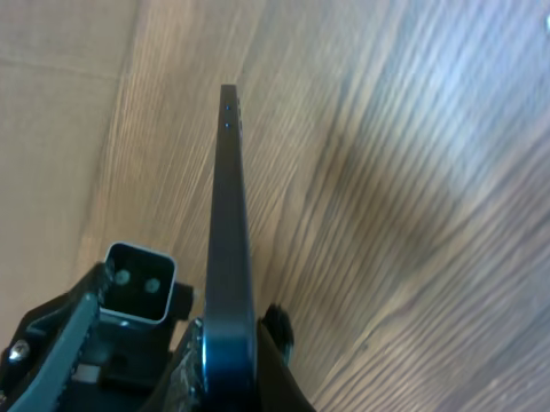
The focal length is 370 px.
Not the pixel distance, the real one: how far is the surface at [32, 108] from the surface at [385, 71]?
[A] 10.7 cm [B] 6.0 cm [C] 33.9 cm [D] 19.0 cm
C
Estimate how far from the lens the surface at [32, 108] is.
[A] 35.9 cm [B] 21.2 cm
A
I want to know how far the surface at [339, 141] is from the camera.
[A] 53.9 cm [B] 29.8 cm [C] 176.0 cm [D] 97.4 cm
B
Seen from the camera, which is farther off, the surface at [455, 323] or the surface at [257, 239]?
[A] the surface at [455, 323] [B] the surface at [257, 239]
B
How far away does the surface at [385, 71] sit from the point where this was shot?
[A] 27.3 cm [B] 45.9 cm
A
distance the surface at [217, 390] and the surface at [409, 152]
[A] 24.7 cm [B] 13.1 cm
A
